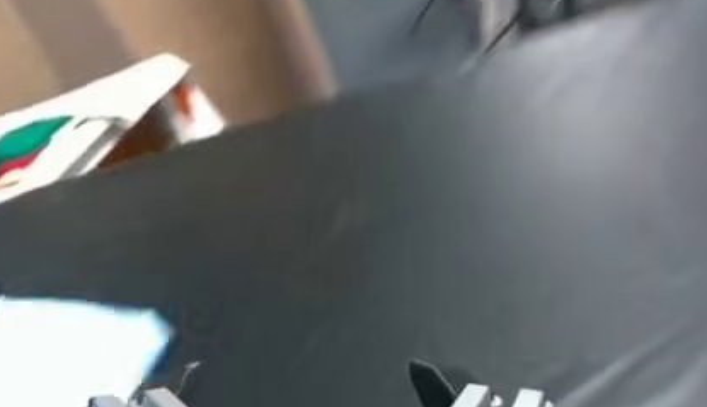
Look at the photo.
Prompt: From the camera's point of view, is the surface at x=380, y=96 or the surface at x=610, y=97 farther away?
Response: The surface at x=380, y=96.

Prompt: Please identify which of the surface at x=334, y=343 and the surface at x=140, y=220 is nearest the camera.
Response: The surface at x=334, y=343.

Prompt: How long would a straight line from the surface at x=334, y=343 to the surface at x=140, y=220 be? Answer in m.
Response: 0.322 m.

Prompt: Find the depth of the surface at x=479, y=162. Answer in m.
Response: 0.439 m.

